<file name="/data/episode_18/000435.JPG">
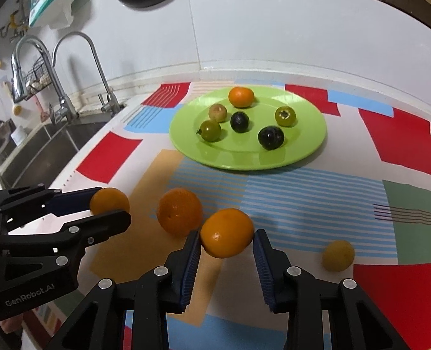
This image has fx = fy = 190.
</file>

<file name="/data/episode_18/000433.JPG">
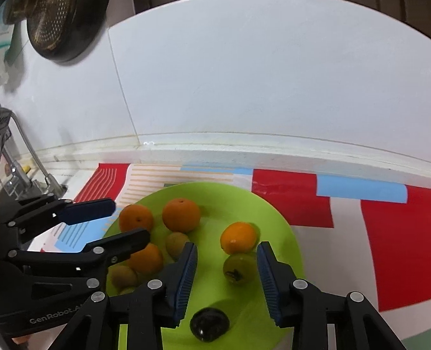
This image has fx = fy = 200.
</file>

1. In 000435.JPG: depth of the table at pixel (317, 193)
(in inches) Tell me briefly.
About 6.8 in.
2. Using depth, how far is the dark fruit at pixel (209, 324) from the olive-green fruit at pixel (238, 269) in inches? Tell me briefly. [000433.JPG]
Somewhere around 2.1 in.
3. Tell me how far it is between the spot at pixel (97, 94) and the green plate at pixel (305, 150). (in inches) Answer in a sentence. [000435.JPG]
It comes to 25.2 in.
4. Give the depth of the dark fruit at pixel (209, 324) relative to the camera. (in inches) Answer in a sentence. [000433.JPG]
I'd estimate 4.4 in.
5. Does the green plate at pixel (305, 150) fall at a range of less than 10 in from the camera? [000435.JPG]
yes
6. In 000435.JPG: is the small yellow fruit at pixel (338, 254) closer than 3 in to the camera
no
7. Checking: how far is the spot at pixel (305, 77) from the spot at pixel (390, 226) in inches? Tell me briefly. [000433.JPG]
8.3 in
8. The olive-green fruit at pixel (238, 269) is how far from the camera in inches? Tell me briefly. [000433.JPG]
Roughly 5.8 in.
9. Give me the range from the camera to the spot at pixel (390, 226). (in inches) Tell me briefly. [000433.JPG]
Roughly 6.6 in.
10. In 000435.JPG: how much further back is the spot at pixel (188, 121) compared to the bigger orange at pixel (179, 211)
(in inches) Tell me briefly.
Close to 5.1 in.
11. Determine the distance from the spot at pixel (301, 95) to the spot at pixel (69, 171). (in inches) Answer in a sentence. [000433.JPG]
It's about 19.6 in.
